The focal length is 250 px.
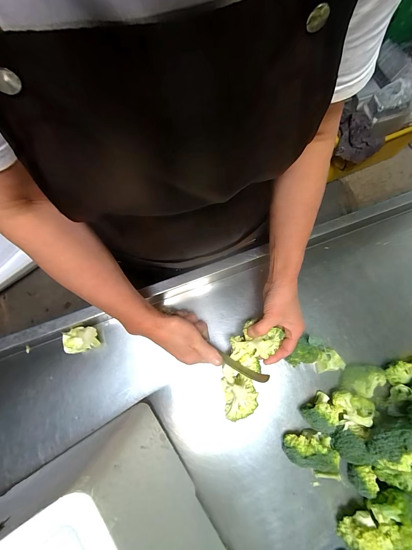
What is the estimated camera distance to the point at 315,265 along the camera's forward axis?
512 mm

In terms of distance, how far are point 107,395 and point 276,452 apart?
305mm

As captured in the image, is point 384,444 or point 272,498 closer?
point 384,444

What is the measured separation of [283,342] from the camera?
39.1 centimetres

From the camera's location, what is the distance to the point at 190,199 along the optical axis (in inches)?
9.57

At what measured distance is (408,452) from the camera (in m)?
0.316

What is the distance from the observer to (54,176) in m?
0.199

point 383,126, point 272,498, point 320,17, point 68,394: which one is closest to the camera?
point 320,17

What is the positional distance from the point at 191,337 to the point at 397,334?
383 millimetres

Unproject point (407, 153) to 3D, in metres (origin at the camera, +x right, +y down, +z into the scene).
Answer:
(1.200, -0.719, 1.487)

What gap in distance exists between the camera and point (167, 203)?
24.1 cm

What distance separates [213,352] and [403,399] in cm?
32.5

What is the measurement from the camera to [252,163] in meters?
0.219

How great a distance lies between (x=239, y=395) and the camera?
38.1cm

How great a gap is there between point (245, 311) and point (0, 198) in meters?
0.380

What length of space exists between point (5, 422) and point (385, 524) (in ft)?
2.010

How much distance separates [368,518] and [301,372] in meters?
0.217

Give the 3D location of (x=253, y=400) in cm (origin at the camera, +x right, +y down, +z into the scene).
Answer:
(7.7, 20.6, 40.0)

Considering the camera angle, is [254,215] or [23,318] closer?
[254,215]

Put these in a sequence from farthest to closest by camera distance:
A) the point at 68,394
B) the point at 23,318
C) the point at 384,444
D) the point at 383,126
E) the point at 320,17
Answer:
the point at 23,318 → the point at 383,126 → the point at 68,394 → the point at 384,444 → the point at 320,17

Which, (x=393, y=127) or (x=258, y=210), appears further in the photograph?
(x=393, y=127)

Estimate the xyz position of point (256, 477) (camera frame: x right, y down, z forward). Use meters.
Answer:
(0.083, 0.330, 0.393)

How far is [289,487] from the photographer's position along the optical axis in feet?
1.261
